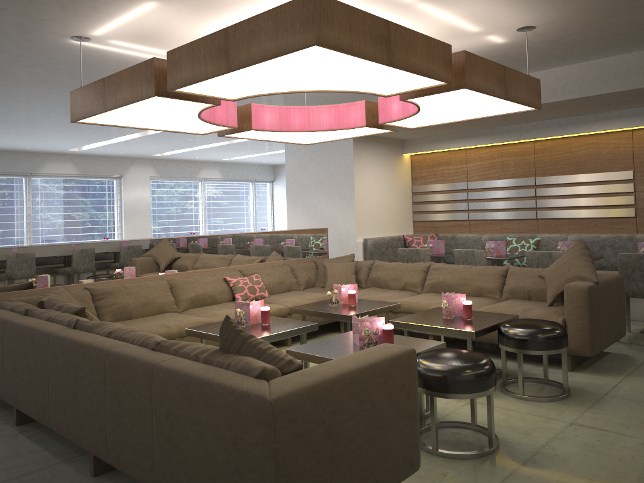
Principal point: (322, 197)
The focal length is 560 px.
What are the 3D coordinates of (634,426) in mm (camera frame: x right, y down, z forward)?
(1651, 1211, 2939)

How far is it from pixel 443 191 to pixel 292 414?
6.19 meters

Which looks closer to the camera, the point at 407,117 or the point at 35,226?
the point at 407,117

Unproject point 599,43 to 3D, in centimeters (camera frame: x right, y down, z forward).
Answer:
(228, -127, 457)

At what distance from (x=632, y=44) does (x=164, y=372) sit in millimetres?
4497

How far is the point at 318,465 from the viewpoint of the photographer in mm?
1800

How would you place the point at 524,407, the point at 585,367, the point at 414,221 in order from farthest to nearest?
the point at 414,221 > the point at 585,367 > the point at 524,407

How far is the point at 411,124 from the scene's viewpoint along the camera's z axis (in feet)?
15.4

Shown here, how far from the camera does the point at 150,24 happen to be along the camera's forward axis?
3.77 meters

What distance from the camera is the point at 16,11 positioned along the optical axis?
345 centimetres

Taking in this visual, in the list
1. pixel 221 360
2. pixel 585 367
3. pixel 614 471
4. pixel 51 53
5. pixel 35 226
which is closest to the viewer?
pixel 221 360

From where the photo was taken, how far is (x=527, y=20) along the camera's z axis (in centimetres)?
394

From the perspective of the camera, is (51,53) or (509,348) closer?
(509,348)

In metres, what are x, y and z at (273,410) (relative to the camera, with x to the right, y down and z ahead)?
(-0.15, 0.65, 1.69)

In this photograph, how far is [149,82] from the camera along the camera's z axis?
3.25 meters

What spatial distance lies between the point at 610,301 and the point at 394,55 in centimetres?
269

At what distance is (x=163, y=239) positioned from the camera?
197 inches

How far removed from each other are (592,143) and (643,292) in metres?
2.21

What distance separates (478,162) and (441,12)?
3814 millimetres

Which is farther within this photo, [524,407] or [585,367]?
[585,367]

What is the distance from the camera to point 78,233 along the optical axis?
436 inches

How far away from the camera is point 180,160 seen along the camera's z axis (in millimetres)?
12570

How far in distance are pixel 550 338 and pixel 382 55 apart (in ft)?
6.59
